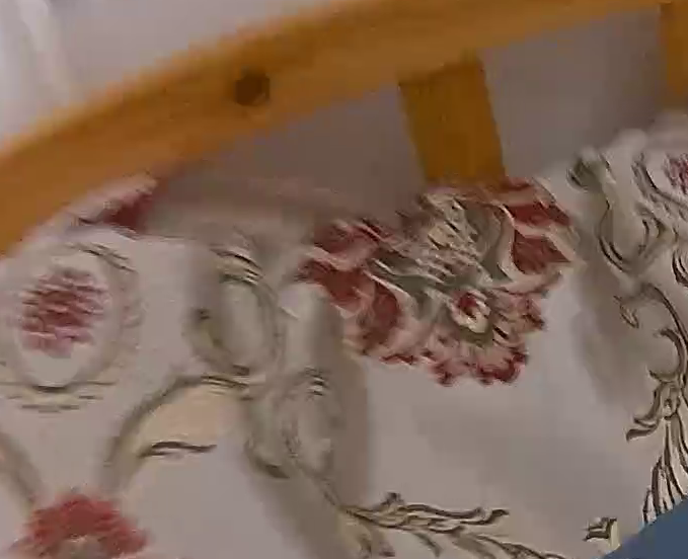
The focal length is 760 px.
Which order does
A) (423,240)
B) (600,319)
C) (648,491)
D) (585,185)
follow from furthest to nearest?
(585,185), (423,240), (600,319), (648,491)

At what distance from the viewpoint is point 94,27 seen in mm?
413

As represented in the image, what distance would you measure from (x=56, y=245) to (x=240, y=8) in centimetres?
19.9

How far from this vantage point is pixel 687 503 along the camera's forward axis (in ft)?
0.780

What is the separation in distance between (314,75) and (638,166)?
0.190 m

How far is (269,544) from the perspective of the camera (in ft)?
0.753

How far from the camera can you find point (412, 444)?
301 mm

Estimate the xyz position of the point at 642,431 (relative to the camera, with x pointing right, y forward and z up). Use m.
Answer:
(0.118, 0.278, -0.059)

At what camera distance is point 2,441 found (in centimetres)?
24.4

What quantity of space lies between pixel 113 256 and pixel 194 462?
102 mm

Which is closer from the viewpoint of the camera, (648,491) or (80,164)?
(648,491)

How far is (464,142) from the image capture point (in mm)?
445

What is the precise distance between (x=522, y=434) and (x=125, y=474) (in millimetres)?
156

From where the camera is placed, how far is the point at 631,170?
0.412 meters

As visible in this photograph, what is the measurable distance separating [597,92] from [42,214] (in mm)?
342

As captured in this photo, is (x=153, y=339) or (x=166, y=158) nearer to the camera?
(x=153, y=339)

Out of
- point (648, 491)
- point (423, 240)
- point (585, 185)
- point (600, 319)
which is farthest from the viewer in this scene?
point (585, 185)

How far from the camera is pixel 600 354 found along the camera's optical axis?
311mm

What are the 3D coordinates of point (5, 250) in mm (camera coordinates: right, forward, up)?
(-179, 370, 21)

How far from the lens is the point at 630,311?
1.073 feet

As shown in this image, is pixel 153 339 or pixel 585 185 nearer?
pixel 153 339

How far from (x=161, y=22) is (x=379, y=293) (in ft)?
0.722

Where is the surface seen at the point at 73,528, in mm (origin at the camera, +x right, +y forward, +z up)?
(-90, 224, -75)
